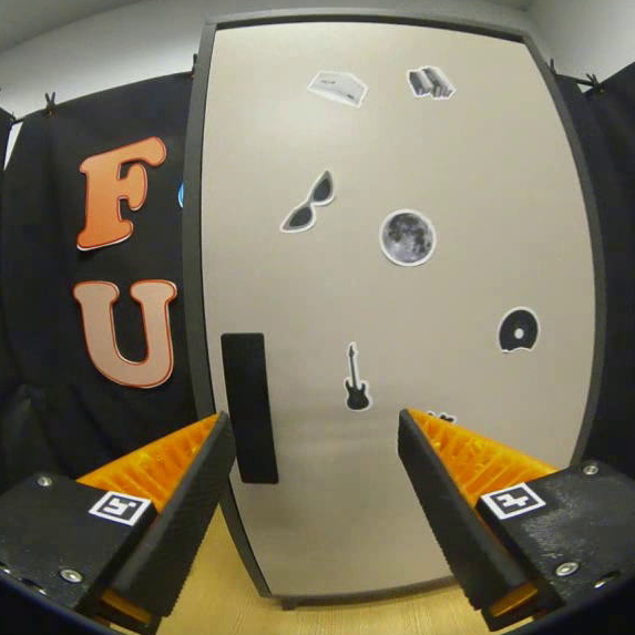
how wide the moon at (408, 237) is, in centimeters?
Looks like 4.7 centimeters.
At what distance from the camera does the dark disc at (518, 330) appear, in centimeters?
The depth is 26.5 centimeters.
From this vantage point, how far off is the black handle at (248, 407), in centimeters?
The camera is 27.4 centimeters from the black handle at (248, 407).
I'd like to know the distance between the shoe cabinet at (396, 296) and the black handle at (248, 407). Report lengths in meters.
It's about 0.158 meters.
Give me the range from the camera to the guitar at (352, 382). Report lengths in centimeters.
Approximately 27.0 centimeters.
